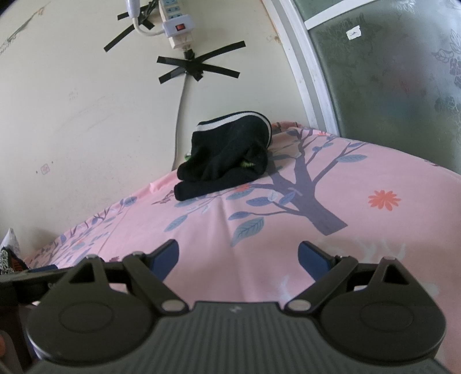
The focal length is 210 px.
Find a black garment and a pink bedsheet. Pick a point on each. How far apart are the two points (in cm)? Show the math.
Black garment: pixel (229, 146), depth: about 34.1 cm
Pink bedsheet: pixel (365, 201), depth: about 18.2 cm
Difference in the image plane: about 16.1 cm
Depth difference = 34.1 - 18.2 = 15.9 cm
Distance = sqrt(difference in the image plane^2 + depth difference^2) = sqrt(16.1^2 + 15.9^2) = 22.6 cm
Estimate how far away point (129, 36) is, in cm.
38.0
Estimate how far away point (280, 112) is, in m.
0.54
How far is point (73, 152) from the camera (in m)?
0.44
